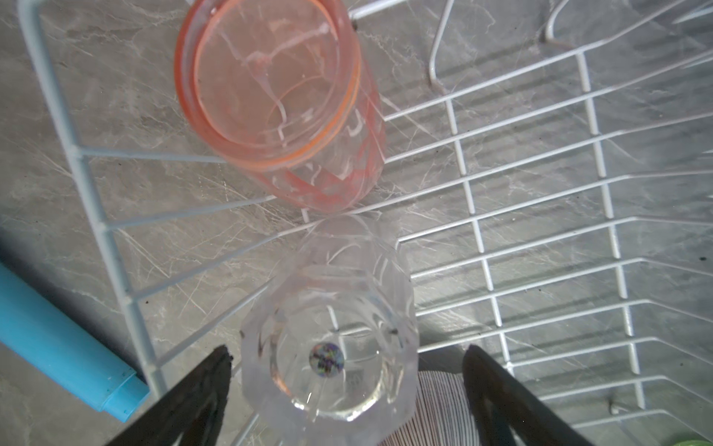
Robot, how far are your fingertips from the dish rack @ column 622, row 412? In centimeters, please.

25.4 centimetres

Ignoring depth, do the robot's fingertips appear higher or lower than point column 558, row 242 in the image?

Lower

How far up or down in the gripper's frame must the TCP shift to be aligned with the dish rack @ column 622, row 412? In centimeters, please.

Down: 12.6 centimetres

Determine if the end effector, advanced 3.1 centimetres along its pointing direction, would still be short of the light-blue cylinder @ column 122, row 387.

Yes

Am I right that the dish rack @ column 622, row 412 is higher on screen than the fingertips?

No

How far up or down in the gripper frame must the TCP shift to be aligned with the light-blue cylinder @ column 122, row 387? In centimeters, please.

Down: 12.1 centimetres

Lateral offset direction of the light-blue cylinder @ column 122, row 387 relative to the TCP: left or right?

Left

